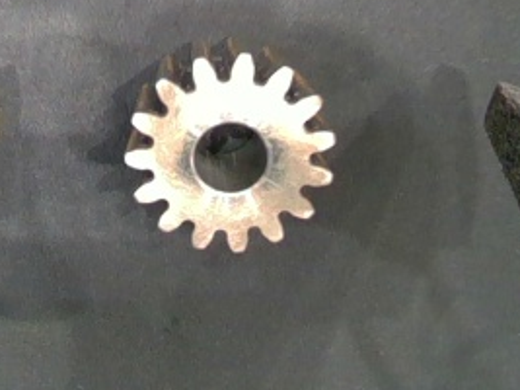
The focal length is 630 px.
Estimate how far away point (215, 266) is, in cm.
16.0
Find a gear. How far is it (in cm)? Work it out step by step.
Pixel: (228, 143)
Opposite edges: (139, 102), (308, 186)
Apparent span = √((308 - 139)² + (186 - 102)²) = 189 px
Actual span ≈ 3.8 cm
Depth = focal length × actual span / apparent span = 630 × 3.8 / 189 = 12.7 cm
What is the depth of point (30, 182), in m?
0.152
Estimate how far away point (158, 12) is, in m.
0.140
